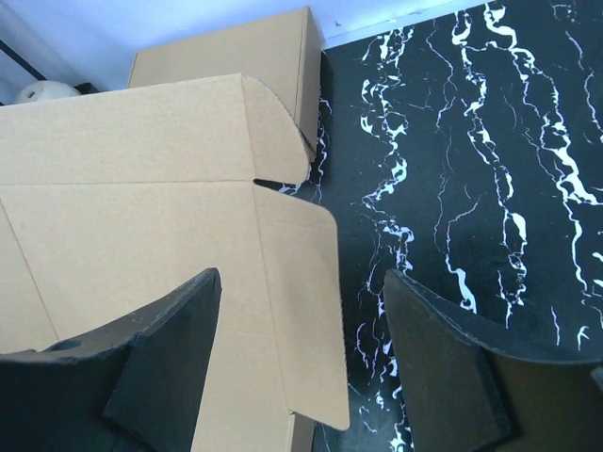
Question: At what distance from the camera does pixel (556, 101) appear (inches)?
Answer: 14.2in.

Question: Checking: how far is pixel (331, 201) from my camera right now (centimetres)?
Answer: 40.5cm.

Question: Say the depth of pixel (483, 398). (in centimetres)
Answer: 6.6cm.

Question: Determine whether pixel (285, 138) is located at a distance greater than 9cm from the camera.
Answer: Yes.

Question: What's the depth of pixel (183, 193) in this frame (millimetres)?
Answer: 242mm.

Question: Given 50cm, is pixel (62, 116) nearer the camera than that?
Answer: Yes.

